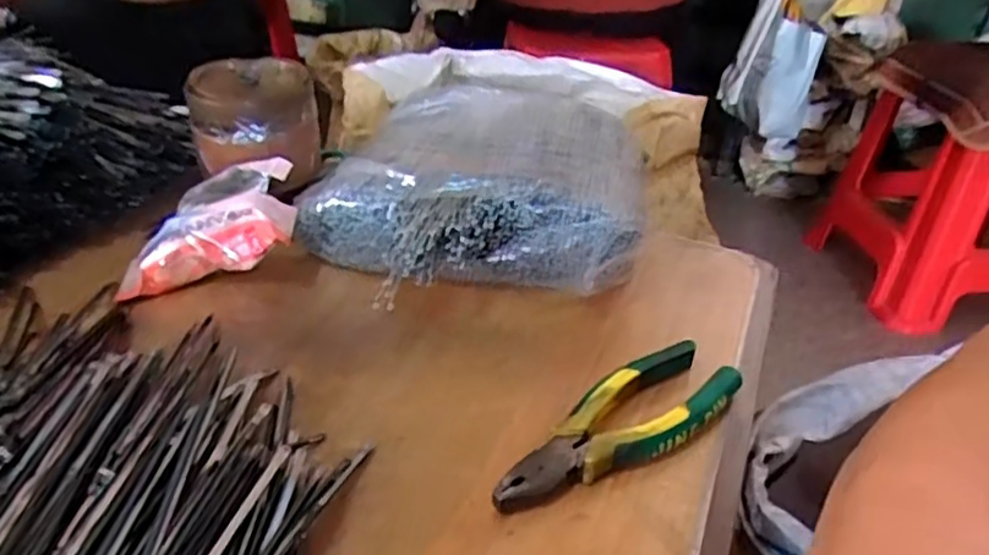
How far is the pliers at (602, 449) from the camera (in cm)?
38.3
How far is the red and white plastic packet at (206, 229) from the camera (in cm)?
49.0
